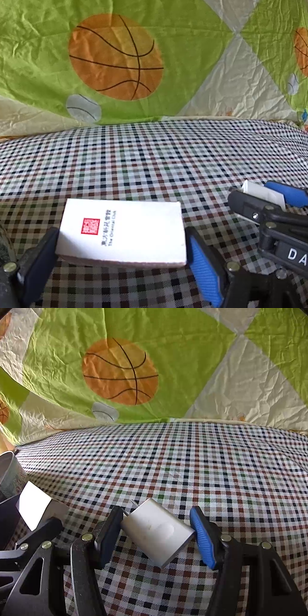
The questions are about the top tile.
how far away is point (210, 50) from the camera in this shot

around 302 millimetres

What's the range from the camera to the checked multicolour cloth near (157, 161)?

around 255 millimetres

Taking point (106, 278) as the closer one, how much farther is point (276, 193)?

around 37 millimetres

